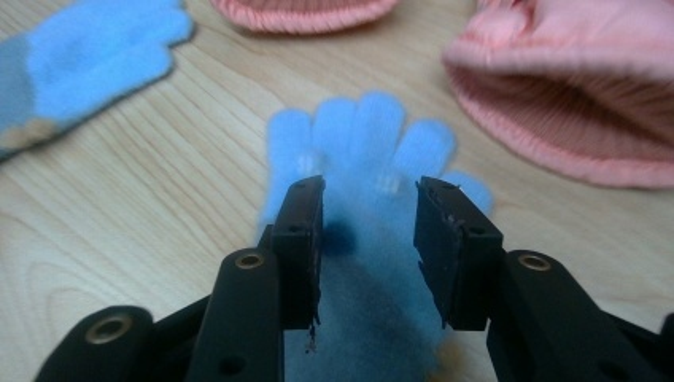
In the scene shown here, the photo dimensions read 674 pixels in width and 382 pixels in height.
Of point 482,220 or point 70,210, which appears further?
point 70,210

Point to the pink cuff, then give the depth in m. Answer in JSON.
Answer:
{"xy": [571, 104], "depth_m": 0.127}

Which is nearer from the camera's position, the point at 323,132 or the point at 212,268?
the point at 212,268

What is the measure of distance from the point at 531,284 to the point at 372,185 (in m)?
0.063

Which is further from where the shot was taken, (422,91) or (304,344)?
(422,91)

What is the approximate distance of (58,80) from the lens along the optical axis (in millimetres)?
154

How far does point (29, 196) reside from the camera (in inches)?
5.45

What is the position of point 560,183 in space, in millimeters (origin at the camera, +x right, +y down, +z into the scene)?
(86, -3, 132)

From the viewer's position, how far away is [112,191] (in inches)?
5.44

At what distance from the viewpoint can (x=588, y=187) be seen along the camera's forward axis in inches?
5.16

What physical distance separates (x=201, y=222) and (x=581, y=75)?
5.36 inches

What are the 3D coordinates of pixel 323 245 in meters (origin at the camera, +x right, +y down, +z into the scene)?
(-0.004, 0.018, 0.113)

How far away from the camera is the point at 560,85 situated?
12.6cm

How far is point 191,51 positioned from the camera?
0.177 metres

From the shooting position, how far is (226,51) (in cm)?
17.6

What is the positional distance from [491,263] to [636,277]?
8.3cm

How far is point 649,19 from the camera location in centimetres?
9.9

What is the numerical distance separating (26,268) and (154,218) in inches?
1.84
